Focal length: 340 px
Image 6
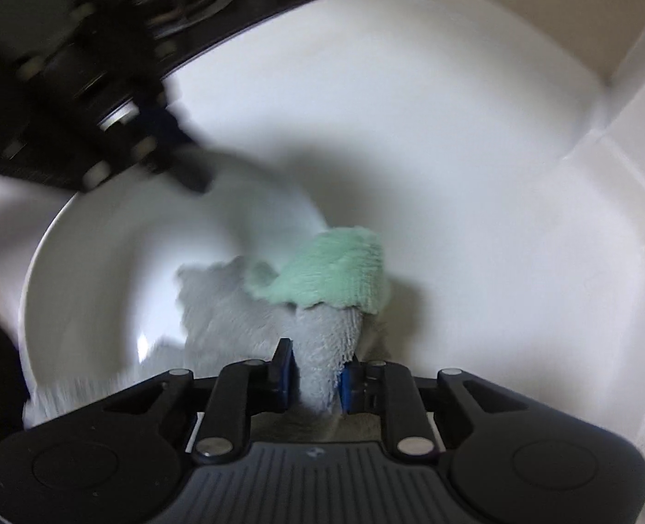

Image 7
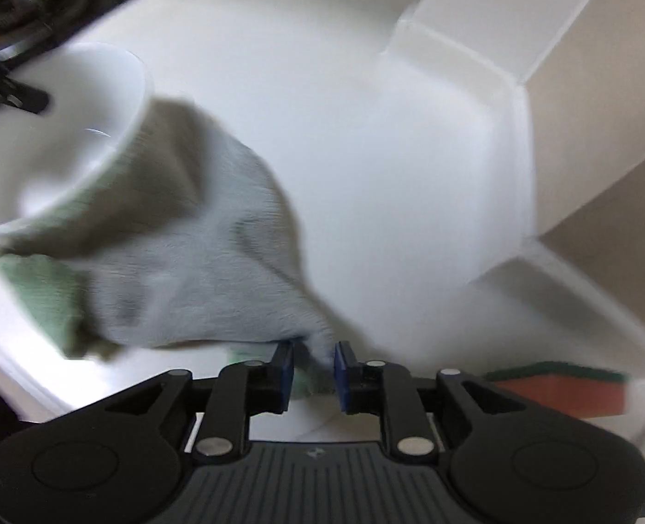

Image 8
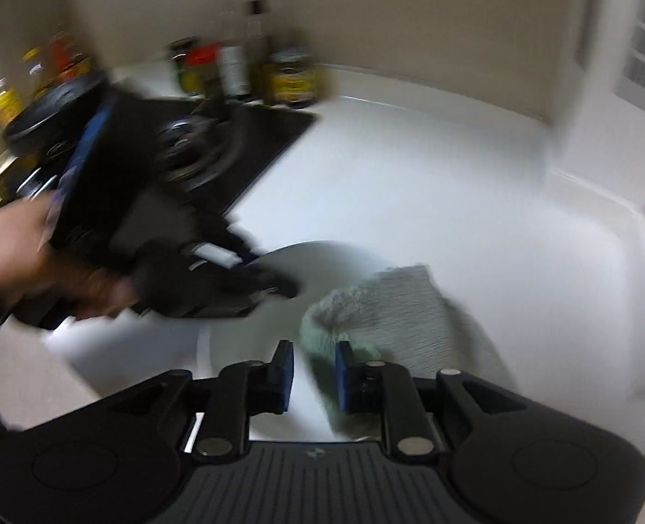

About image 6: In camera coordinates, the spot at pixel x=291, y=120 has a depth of 12 inches.
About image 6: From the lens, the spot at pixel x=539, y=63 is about 13 inches away.
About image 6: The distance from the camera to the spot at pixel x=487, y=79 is 13 inches.
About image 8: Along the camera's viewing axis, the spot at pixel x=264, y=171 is 18 inches out.
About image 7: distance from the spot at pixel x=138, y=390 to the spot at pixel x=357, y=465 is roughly 2 inches
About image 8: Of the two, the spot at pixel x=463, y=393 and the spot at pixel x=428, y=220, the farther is the spot at pixel x=428, y=220.
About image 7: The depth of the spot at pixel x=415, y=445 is 2 inches.
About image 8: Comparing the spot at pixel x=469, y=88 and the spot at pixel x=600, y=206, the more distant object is the spot at pixel x=469, y=88.
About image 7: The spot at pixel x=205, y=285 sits 6 inches from the camera.
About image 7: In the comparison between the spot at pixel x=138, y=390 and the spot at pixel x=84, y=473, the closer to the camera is the spot at pixel x=84, y=473.
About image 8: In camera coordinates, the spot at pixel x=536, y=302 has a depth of 12 inches.
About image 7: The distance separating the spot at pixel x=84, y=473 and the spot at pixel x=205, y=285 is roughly 4 inches.
